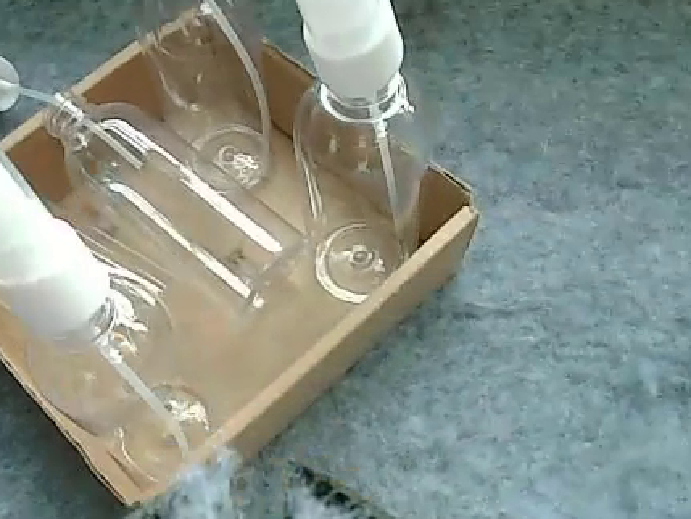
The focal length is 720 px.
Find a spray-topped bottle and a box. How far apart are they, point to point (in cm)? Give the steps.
Spray-topped bottle: pixel (166, 202), depth ≈ 31.2 cm
Box: pixel (253, 366), depth ≈ 28.0 cm
Offset across the image ≈ 8.0 cm
Depth offset = 31.2 − 28.0 = 3.2 cm
Distance = √(offset across the image² + depth offset²) = √(8.0² + 3.2²) = 8.6 cm
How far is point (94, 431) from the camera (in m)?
0.259
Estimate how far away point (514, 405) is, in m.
0.262
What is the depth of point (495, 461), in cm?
25.6
